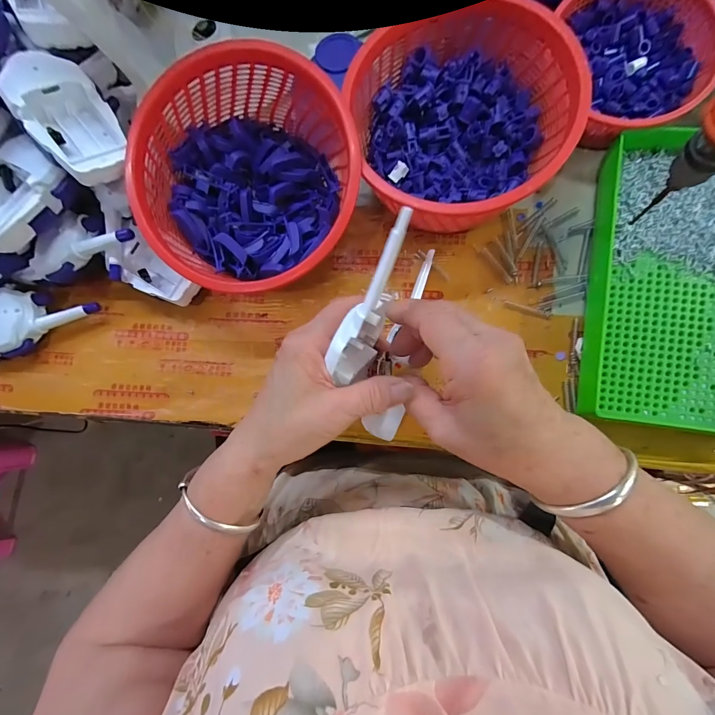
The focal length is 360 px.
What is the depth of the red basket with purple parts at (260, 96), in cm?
30.7
